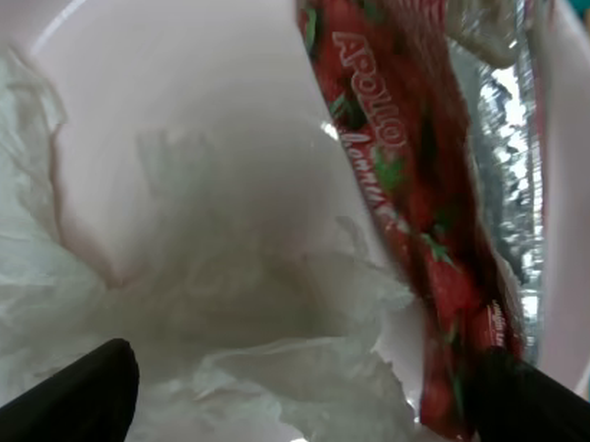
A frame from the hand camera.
If this photo were rotated 180 degrees, would the plate located at <148, 20> end up right of centre?

yes

If the plate located at <148, 20> swapped spots with whatever lies at the centre of the frame, would the plate located at <148, 20> head right or left?

right

